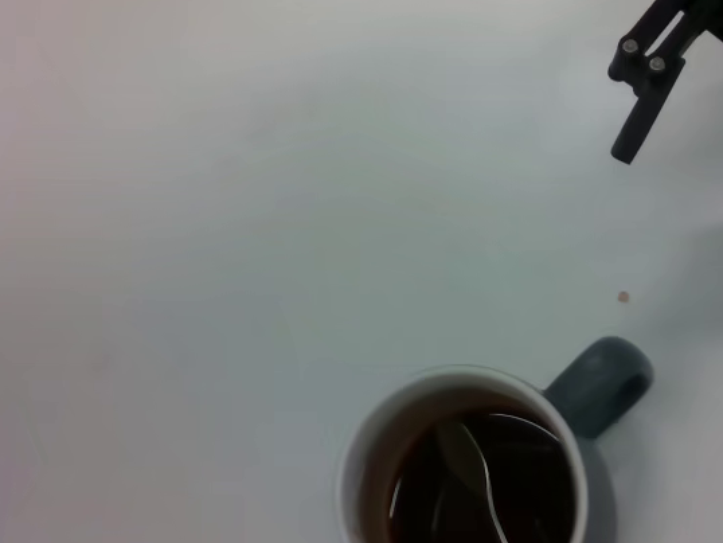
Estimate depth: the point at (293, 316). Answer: Roughly 38.2 cm.
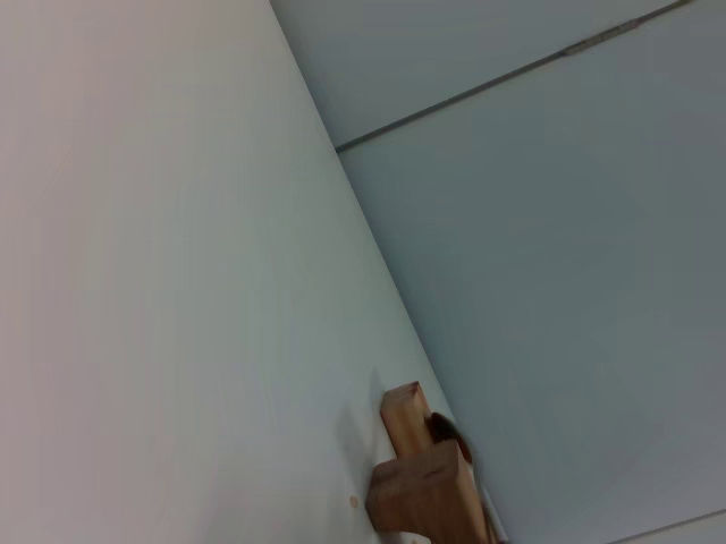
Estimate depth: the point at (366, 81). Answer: Roughly 44.9 cm.
